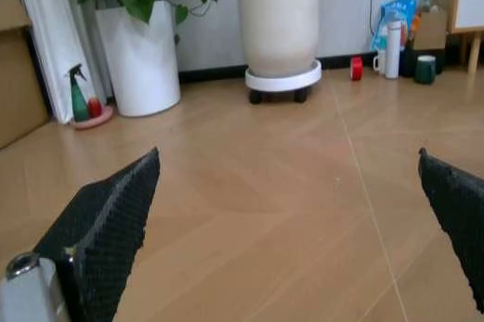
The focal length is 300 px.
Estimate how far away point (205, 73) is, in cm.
201.8
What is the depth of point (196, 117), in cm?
149.8
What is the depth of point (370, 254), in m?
0.672
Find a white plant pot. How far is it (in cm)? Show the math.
Pixel: (140, 52)
Endpoints: (108, 64), (175, 54)
Size in the image = sqrt((175 - 108)^2 + (64 - 54)^2) = 68 px
Physical size: about 34.0 cm
Depth = focal length * physical size / size in the image = 300 * 34.0 / 68 = 150.0 cm
